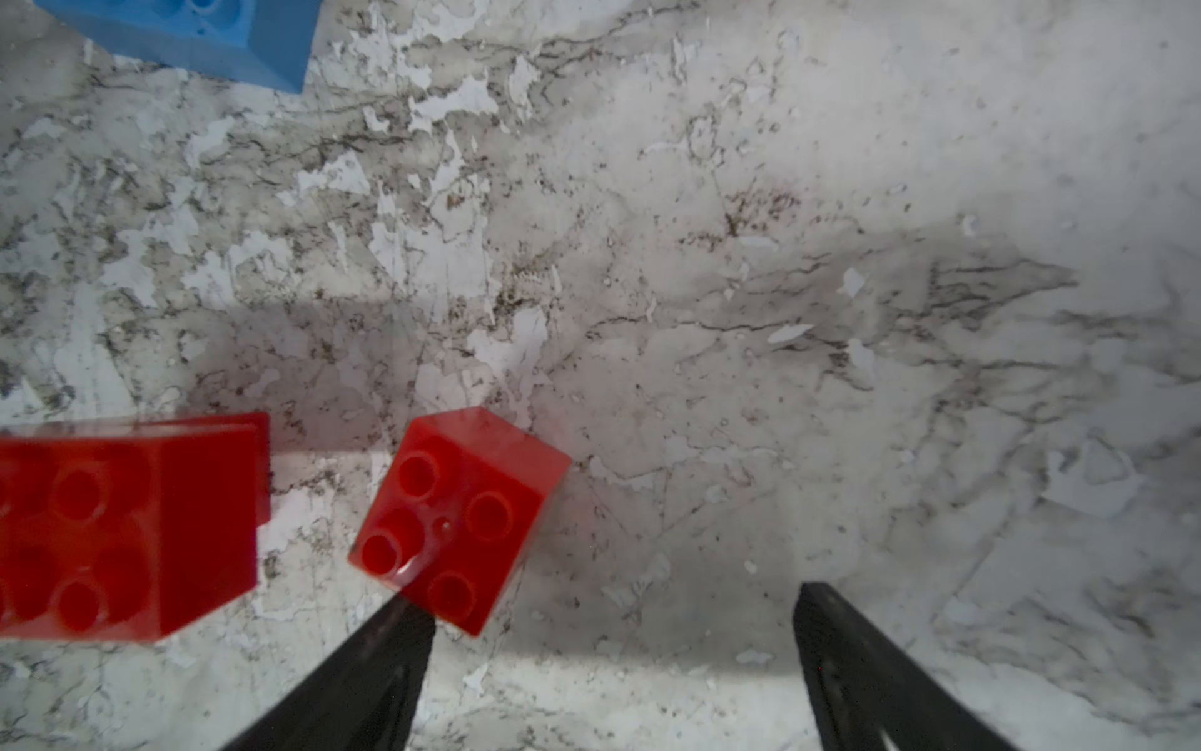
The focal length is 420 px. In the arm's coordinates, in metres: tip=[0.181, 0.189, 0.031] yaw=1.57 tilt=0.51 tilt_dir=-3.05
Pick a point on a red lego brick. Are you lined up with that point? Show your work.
Red lego brick: at (473, 478)
Spot straight below the gripper: (611, 566)
Error right in the picture ≈ -0.026 m
Error up in the picture ≈ 0.030 m
Picture right, in the arm's axes = (cos(yaw), sin(yaw)) = (cos(1.57), sin(1.57)) = (0.001, 1.000)
Picture up, in the arm's axes = (-sin(yaw), cos(yaw)) = (-1.000, 0.001)
Move = error right × picture right + error up × picture up = -0.026 × (0.001, 1.000) + 0.030 × (-1.000, 0.001) = (-0.030, -0.026) m
Goal = tip + move = (0.181, 0.189) + (-0.030, -0.026) = (0.151, 0.163) m
Length of the move = √((-0.030)² + (-0.026)²) = 0.040 m
Lined up (within 0.02 m)? 0.040 ≥ 0.02, so no
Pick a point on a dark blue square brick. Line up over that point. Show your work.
Dark blue square brick: at (244, 40)
Spot straight below the gripper: (611, 566)
Error right in the picture ≈ -0.095 m
Error up in the picture ≈ 0.132 m
Picture right, in the arm's axes = (cos(yaw), sin(yaw)) = (cos(1.57), sin(1.57)) = (0.001, 1.000)
Picture up, in the arm's axes = (-sin(yaw), cos(yaw)) = (-1.000, 0.001)
Move = error right × picture right + error up × picture up = -0.095 × (0.001, 1.000) + 0.132 × (-1.000, 0.001) = (-0.132, -0.095) m
Goal = tip + move = (0.181, 0.189) + (-0.132, -0.095) = (0.049, 0.094) m
Length of the move = √((-0.132)² + (-0.095)²) = 0.163 m
Lined up before the move (within 0.02 m)? 0.163 ≥ 0.02, so no
